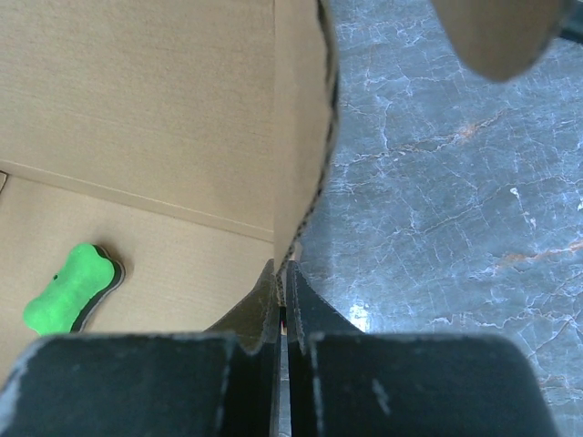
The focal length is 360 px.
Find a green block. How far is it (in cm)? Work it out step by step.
Position in the image: (89, 275)
Edges: (39, 333), (106, 254)
Size in pixels = sqrt((106 - 39)^2 + (333 - 254)^2) = 104 px
True size ≈ 7.0 cm
Depth = focal length * true size / size in pixels = 360 * 7.0 / 104 = 24.2 cm
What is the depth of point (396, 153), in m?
0.270
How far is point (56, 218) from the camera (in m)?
0.280
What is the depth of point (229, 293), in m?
0.261
